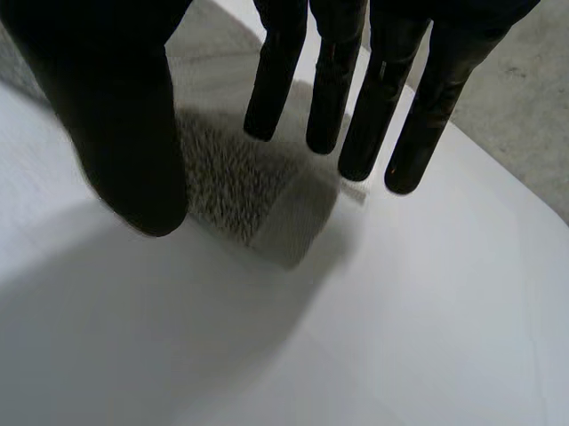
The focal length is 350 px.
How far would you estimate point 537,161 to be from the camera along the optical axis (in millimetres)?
546

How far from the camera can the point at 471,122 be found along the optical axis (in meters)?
0.57

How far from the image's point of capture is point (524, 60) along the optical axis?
504 mm

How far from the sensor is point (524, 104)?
0.52 m

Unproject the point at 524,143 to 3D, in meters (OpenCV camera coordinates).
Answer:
(0.382, -0.105, 0.544)

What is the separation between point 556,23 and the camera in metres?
0.47

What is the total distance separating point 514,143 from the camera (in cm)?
55.1

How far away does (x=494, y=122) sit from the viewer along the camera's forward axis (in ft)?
1.81

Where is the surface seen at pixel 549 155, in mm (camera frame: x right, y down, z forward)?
(414, -84, 535)

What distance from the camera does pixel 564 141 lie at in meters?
0.52

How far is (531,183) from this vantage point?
1.848 feet
